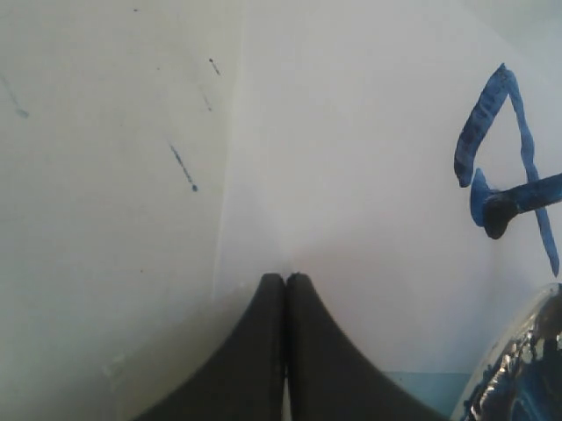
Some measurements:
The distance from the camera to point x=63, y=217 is 10.1 centimeters.
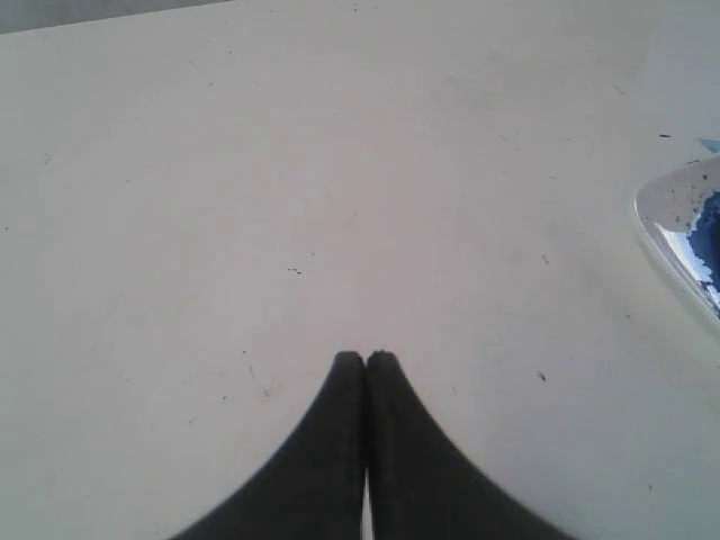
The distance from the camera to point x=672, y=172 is 30.7 centimeters.
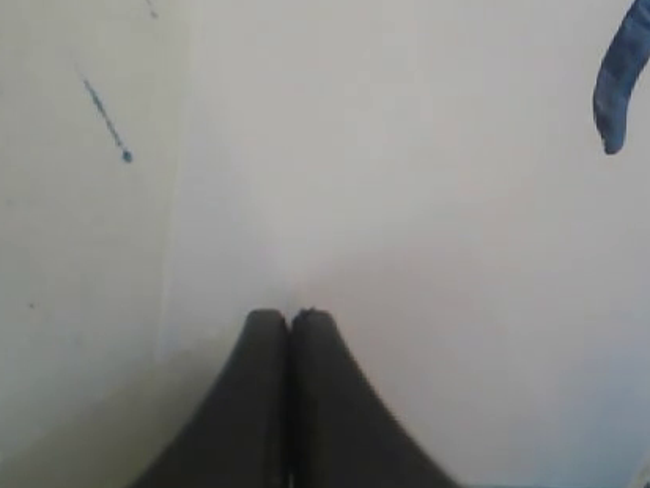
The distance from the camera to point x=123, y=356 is 11.6 centimeters.
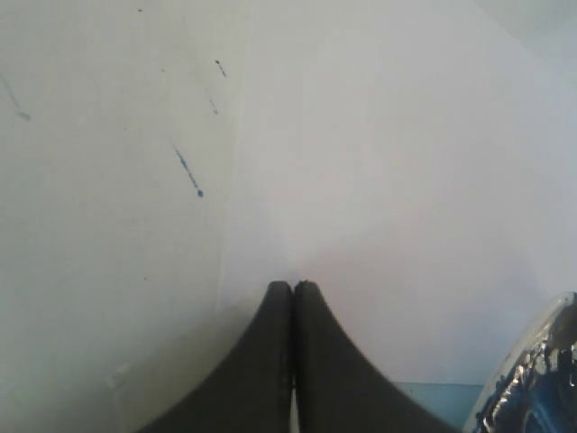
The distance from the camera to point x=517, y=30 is 27.1 centimeters.
